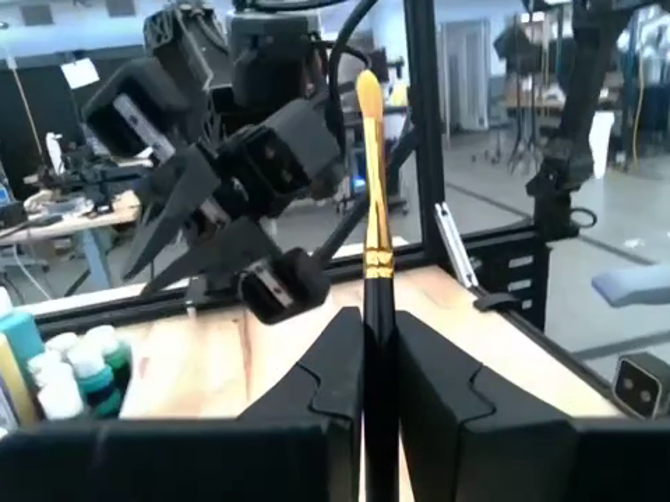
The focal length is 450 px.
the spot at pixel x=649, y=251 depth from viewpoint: 2.8 metres.
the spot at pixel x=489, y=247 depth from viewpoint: 0.8 metres.
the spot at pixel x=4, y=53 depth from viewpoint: 3.9 metres.
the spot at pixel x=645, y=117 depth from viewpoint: 4.9 metres.
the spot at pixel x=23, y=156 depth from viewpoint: 3.8 metres.
